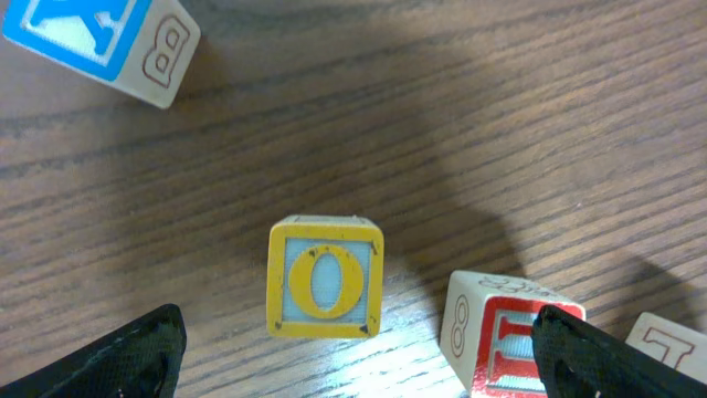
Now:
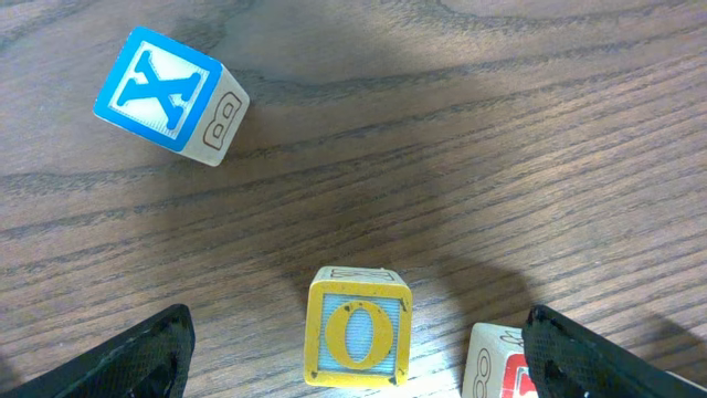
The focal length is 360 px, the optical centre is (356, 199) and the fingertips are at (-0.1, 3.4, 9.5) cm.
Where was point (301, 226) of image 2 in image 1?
[264, 172]
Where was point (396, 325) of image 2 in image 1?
[366, 270]
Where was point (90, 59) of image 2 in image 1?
out of view
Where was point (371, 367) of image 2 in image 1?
[341, 316]
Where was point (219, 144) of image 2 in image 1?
[166, 80]
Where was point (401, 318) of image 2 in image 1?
[372, 263]
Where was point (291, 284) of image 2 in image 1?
[255, 236]
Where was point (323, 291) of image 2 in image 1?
[285, 235]
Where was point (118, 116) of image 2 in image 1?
[34, 39]
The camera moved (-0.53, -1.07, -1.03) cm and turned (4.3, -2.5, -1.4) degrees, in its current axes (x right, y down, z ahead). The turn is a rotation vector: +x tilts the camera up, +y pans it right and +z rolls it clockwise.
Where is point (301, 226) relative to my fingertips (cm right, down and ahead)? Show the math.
Same point in image 1: (264, 172)
Lens distortion: small
Corrected for the turn = (264, 172) rotated by (-4.3, 2.5, 1.4) degrees = (281, 197)
Shift in y = 197 - 226 = -29 px
Pixels from centre = 197 - 199 = -2 px
Depth = (focal length × move down - pixels from centre × move ahead) / shift = (360 × (-1.07) - (-2) × (-1.03)) / (-29) = (-385.2 - 2.06) / (-29) = -387.26 / (-29) = 13.4 cm
Right of the camera = (x - centre x) × depth / focal length = (301 - 356) × 13.4 / 360 = -2.0 cm
Down from the camera = (y - centre y) × depth / focal length = (226 - 199) × 13.4 / 360 = 1.0 cm
From the fingertips = (right, down, depth) - fingertips = (-2.0, 1.0, 13.4) - (-0.1, 3.4, 9.5) = (-1.9, -2.4, 3.9) cm
If I closed now, would that point be between the fingertips? no
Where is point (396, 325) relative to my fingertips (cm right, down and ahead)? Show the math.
Same point in image 1: (366, 270)
Lens distortion: small
Corrected for the turn = (366, 270) rotated by (-4.3, 2.5, 1.4) degrees = (380, 299)
Shift in y = 299 - 325 = -26 px
Pixels from centre = 299 - 199 = 100 px
Depth = (focal length × move down - pixels from centre × move ahead) / shift = (360 × (-1.07) - 100 × (-1.03)) / (-26) = (-385.2 - (-103)) / (-26) = -282.2 / (-26) = 10.9 cm
Right of the camera = (x - centre x) × depth / focal length = (396 - 356) × 10.9 / 360 = 1.2 cm
Down from the camera = (y - centre y) × depth / focal length = (325 - 199) × 10.9 / 360 = 3.8 cm
From the fingertips = (right, down, depth) - fingertips = (1.2, 3.8, 10.9) - (-0.1, 3.4, 9.5) = (1.3, 0.4, 1.4) cm
If I closed now, would that point be between the fingertips? maybe
